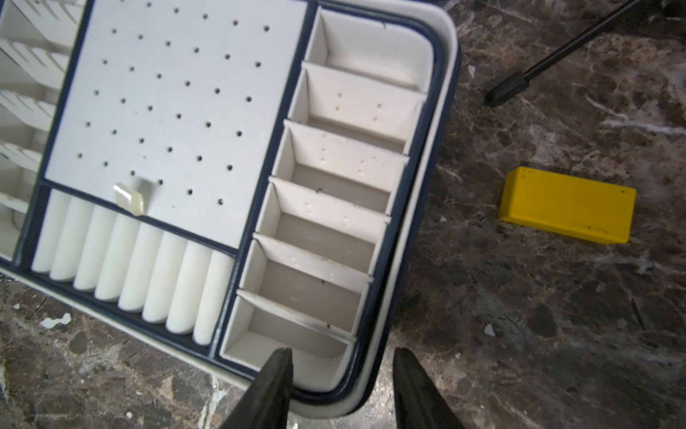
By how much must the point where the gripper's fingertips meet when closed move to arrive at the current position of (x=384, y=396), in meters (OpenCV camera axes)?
(0.027, 0.052, 0.056)

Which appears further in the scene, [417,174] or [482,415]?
[482,415]

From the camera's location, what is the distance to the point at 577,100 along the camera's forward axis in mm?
149

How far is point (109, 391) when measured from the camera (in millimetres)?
180

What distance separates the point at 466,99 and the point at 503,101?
0.072 ft

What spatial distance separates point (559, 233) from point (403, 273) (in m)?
0.118

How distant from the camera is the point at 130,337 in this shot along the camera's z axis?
0.181 m

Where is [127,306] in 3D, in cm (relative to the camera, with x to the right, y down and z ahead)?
(-10.8, 4.0, 12.1)

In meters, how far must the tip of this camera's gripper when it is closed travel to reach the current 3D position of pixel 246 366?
0.043

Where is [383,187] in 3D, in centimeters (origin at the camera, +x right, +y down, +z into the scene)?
(2.2, -1.6, 12.2)

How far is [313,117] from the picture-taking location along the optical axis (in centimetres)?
13.4

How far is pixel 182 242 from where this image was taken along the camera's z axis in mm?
122

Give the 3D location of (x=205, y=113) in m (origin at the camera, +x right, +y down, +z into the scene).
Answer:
(-0.069, -0.051, 0.123)

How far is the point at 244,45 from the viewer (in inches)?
4.81

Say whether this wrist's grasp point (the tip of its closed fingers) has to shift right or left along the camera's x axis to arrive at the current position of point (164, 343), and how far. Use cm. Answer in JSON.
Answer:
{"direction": "left", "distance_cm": 8.3}

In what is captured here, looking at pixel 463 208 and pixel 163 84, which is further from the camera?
pixel 463 208

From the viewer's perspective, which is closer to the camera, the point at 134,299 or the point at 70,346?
the point at 134,299

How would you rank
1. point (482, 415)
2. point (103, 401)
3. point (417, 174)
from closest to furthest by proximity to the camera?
point (417, 174) → point (482, 415) → point (103, 401)

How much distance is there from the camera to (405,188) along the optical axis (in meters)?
0.100

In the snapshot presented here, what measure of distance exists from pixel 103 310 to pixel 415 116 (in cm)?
17.4

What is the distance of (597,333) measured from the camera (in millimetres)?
137

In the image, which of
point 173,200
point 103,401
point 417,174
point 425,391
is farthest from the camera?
point 103,401

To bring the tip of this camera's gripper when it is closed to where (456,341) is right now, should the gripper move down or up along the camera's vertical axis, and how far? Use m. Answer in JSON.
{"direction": "down", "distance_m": 0.019}

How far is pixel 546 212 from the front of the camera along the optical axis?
134mm

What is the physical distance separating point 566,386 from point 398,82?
0.185 m

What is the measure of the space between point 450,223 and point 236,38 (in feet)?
0.511

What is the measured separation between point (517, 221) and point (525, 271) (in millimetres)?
30
